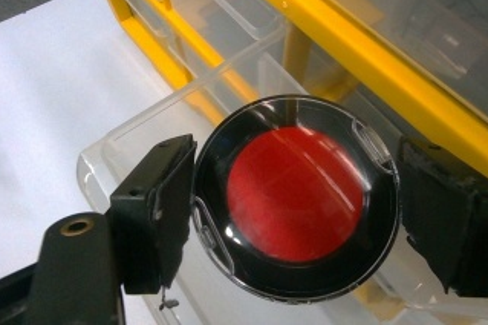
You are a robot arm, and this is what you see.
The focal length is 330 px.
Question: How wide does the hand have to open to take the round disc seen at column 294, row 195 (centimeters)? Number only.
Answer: 4.9

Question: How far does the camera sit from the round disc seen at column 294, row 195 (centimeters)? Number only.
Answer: 8.2

